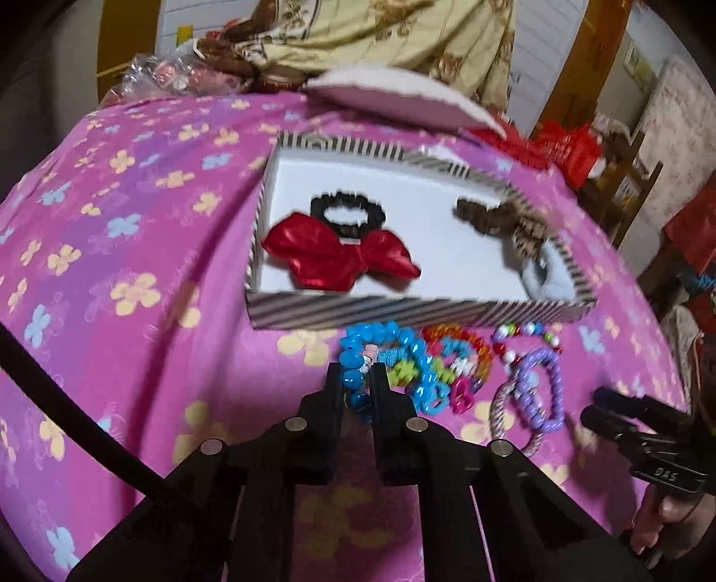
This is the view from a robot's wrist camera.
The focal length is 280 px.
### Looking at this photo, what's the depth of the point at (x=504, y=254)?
Estimated at 0.274 meters.

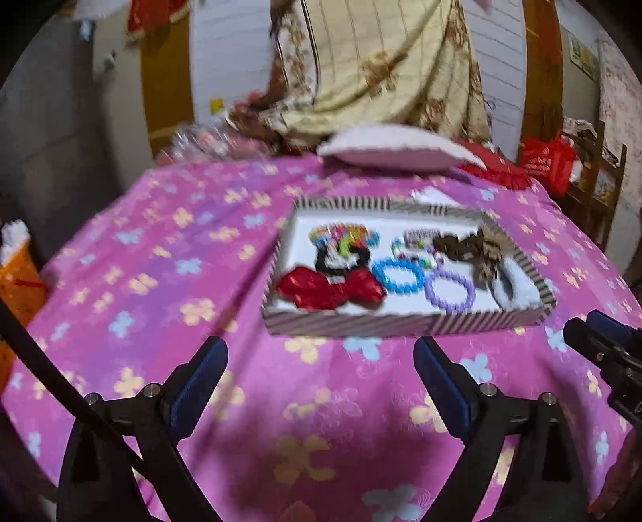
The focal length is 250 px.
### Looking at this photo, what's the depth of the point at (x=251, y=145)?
Estimated at 0.789 meters.

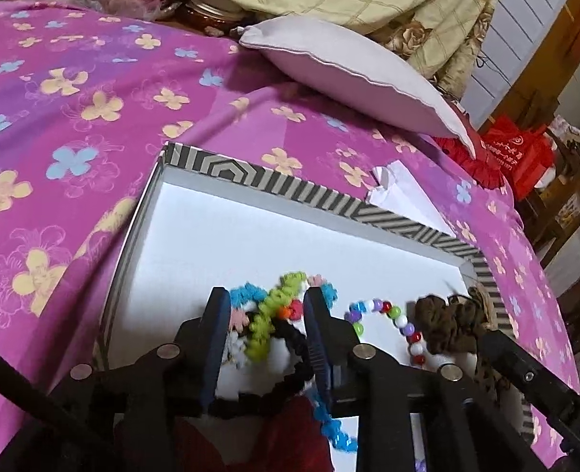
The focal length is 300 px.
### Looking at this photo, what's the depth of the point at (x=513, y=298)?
Estimated at 0.360 meters.

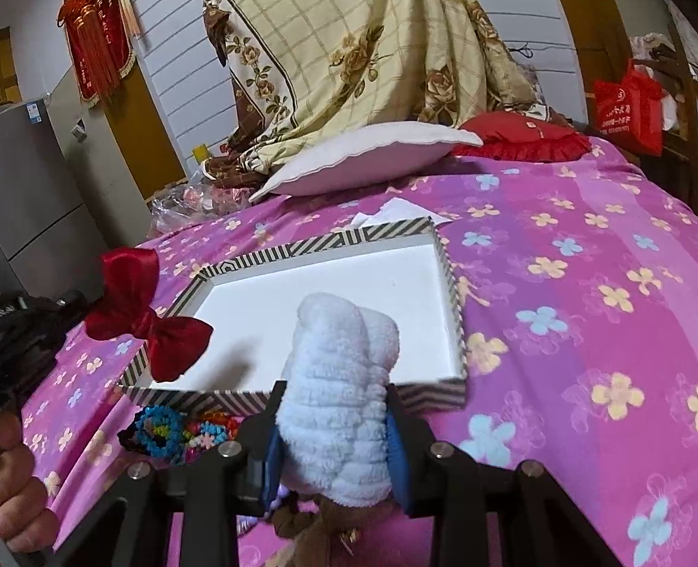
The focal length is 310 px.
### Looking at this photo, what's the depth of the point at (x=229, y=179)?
Estimated at 0.928 meters.

